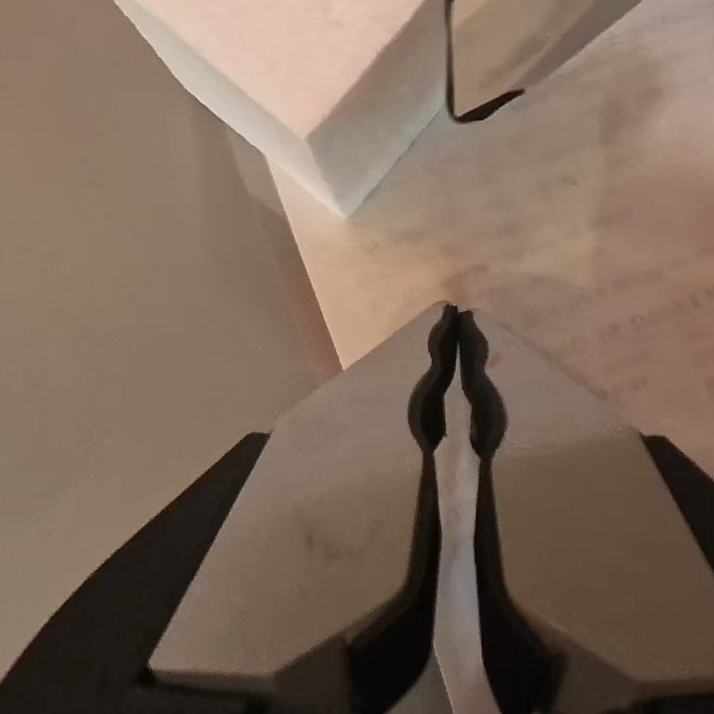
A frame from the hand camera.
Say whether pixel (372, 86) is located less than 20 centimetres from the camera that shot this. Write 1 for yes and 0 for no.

1

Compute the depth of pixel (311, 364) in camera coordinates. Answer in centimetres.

15.5 centimetres

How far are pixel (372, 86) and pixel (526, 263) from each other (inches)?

2.2 inches

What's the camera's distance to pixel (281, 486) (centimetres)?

8.9 centimetres

